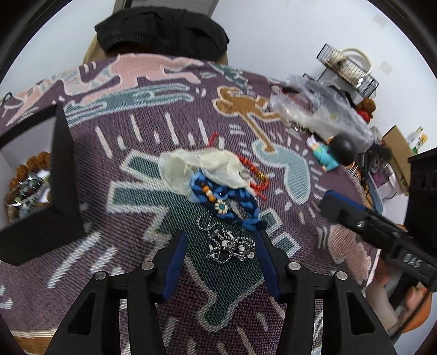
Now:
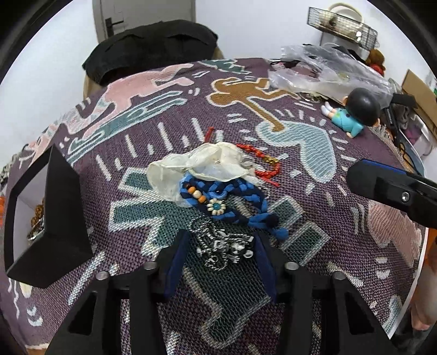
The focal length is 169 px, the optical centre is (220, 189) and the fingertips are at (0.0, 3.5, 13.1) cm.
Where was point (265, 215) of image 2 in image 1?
[256, 220]
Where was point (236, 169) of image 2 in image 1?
[239, 179]
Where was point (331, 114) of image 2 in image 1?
[313, 147]
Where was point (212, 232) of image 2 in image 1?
[222, 232]
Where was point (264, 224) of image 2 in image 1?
[255, 228]
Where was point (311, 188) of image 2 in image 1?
[289, 205]
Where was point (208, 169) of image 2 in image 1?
[219, 174]
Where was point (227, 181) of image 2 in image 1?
[234, 188]
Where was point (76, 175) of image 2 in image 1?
[72, 143]
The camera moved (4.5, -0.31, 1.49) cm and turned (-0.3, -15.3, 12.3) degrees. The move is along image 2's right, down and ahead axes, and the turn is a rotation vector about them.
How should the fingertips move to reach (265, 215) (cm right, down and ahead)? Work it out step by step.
Match in image 1: (256, 220)
Lens distortion: small
With the camera's turn undone = (256, 220) rotated by (0.3, 15.3, -12.3) degrees = (314, 208)
Shift in x = 314 − 265 = 49 px
Pixels from centre = 314 − 220 = 94 px
Depth = (focal length × move right − pixels from centre × move ahead) / shift = (169 × 4.5 − 94 × 1.49) / 49 = (760.5 − 140.06) / 49 = 620.44 / 49 = 12.7 cm
Right of the camera ≈ 3.6 cm
Down from the camera ≈ 2.0 cm
From the fingertips = (right, down, depth) − fingertips = (3.6, 2.0, 12.7) − (0.0, 3.5, 13.1) = (3.6, -1.5, -0.4) cm
Between the fingers? maybe
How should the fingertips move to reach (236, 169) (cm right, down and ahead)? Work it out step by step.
Match in image 1: (239, 179)
Lens distortion: small
With the camera's turn undone = (239, 179) rotated by (0.3, 15.3, -12.3) degrees = (284, 168)
Shift in x = 284 − 236 = 48 px
Pixels from centre = 284 − 220 = 64 px
Depth = (focal length × move right − pixels from centre × move ahead) / shift = (169 × 4.5 − 64 × 1.49) / 48 = (760.5 − 95.36) / 48 = 665.14 / 48 = 13.9 cm
Right of the camera = (x − centre x) × depth / focal length = (236 − 220) × 13.9 / 169 = 1.3 cm
Down from the camera = (y − centre y) × depth / focal length = (169 − 189) × 13.9 / 169 = -1.6 cm
From the fingertips = (right, down, depth) − fingertips = (1.3, -1.6, 13.9) − (0.0, 3.5, 13.1) = (1.3, -5.1, 0.8) cm
Between the fingers? no
